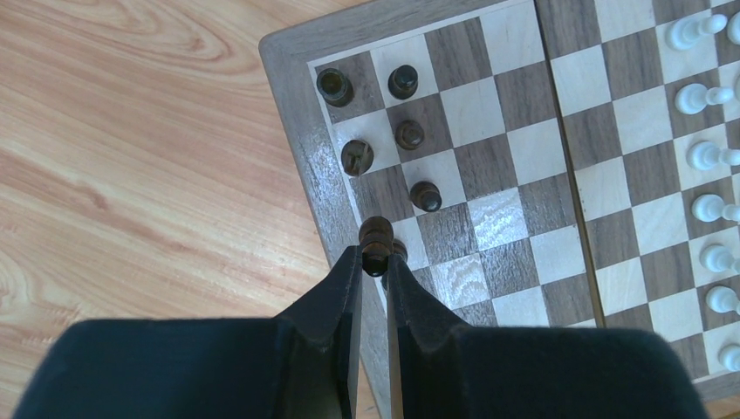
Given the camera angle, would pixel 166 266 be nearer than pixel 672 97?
No

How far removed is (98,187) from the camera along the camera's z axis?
0.757 ft

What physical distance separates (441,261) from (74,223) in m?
0.230

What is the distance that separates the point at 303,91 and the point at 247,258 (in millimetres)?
112

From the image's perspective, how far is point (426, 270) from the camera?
0.719 ft

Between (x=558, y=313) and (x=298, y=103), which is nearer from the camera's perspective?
(x=298, y=103)

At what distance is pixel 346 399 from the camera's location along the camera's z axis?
3.18 inches

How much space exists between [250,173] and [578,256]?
0.202m

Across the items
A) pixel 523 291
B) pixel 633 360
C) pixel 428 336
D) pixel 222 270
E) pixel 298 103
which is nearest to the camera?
pixel 633 360

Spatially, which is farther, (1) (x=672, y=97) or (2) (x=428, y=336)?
(1) (x=672, y=97)

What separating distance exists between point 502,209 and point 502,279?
0.042m

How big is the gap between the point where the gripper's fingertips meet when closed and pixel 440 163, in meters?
0.082

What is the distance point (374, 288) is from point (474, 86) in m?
0.125

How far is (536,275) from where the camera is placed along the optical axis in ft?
0.723

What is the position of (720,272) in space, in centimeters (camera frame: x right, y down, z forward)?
(20.6, 3.6, 22.4)

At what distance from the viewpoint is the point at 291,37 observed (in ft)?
0.636

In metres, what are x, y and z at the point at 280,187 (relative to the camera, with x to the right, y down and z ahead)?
(-0.060, -0.016, 0.233)

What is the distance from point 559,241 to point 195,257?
224 millimetres

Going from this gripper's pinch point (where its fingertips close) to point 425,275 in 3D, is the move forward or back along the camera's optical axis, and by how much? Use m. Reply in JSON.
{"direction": "forward", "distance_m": 0.070}

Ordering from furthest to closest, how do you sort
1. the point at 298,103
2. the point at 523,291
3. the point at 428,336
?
the point at 523,291 > the point at 298,103 > the point at 428,336

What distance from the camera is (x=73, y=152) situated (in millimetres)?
226

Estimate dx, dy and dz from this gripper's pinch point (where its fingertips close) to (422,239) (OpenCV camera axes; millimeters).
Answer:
(27, -4, 66)

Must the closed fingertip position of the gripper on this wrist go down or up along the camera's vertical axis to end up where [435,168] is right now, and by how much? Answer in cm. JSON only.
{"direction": "up", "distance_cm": 4.3}

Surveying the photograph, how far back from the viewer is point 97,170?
229 millimetres

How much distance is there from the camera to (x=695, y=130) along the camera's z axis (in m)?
0.207

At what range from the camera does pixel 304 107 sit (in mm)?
201

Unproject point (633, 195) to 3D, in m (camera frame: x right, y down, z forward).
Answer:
(0.146, -0.010, 0.213)
